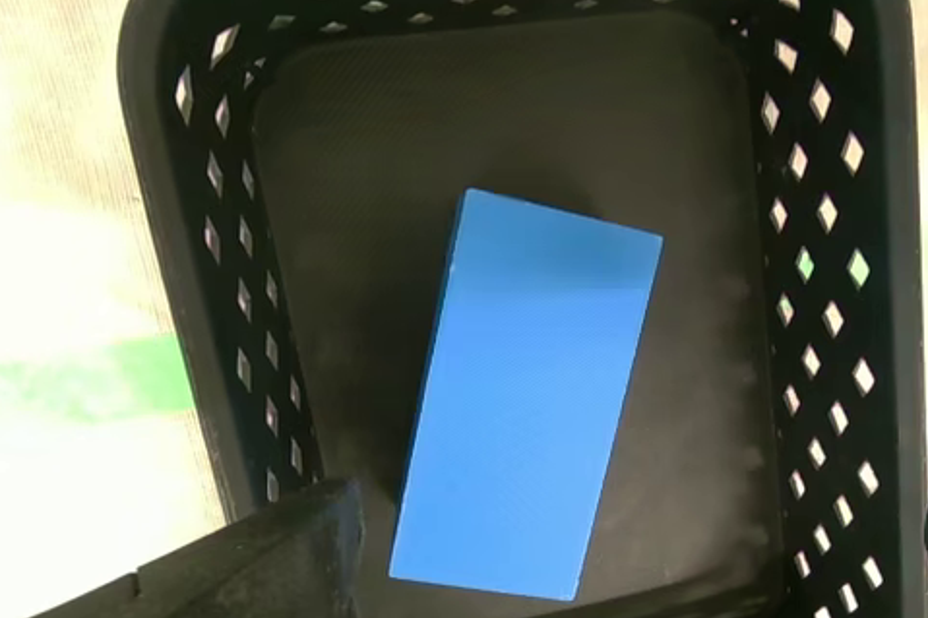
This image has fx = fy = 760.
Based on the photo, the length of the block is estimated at 0.079 m.
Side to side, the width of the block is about 0.040 m.
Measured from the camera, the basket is 0.168 m away.
